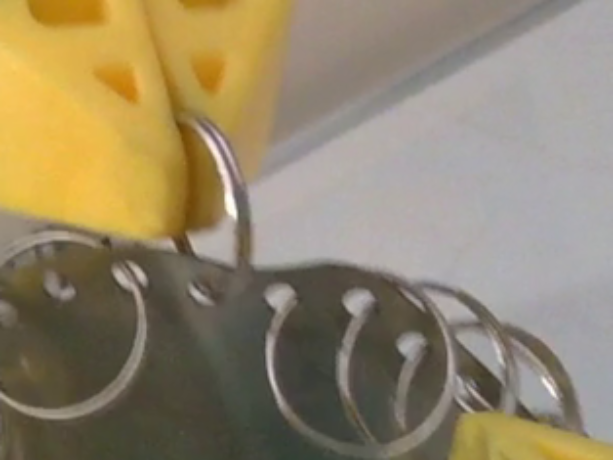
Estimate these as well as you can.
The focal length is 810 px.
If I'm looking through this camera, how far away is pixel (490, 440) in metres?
~0.089 metres

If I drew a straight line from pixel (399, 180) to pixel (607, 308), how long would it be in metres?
~0.189 metres

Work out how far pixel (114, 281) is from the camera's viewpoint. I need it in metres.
~0.121 metres

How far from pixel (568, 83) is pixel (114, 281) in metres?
~0.570 metres

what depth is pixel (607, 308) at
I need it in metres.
~0.481 metres

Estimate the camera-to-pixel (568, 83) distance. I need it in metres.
~0.632 metres

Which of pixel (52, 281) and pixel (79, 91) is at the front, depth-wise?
pixel (79, 91)

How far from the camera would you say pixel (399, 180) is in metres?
~0.623 metres

